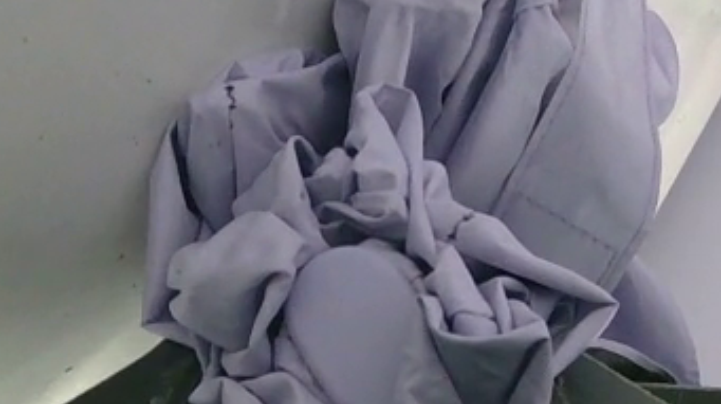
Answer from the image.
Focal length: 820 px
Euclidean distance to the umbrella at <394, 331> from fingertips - 0.049 m
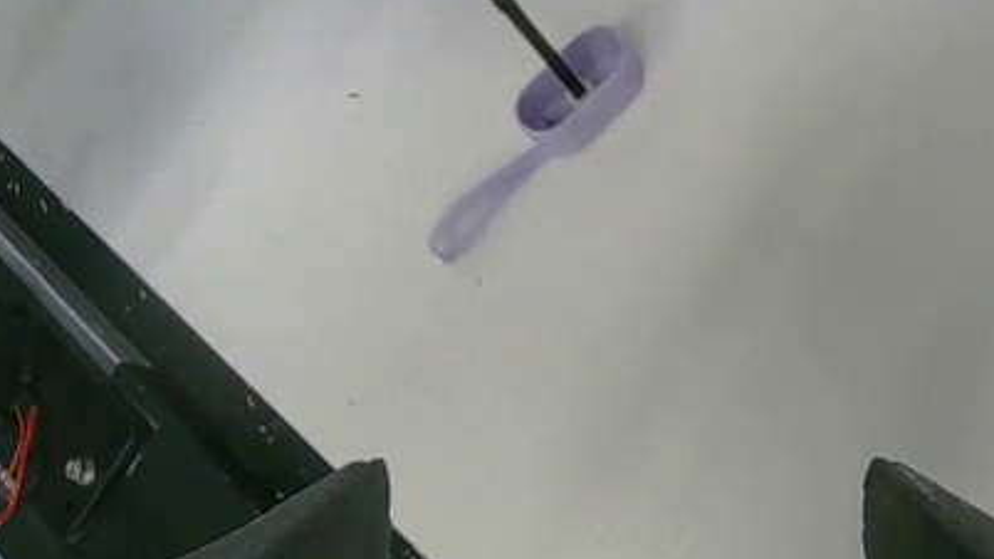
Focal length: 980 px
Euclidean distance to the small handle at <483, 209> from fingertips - 0.300 m
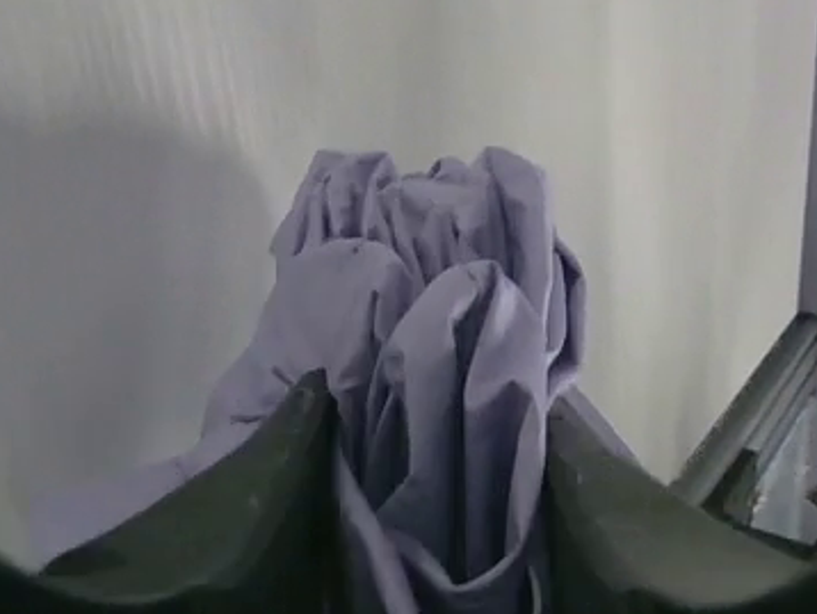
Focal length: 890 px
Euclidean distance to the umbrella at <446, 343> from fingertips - 0.032 m
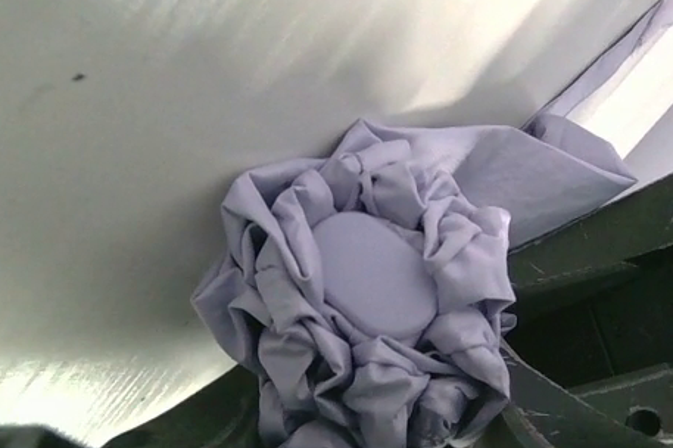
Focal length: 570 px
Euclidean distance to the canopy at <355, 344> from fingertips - 0.051 m
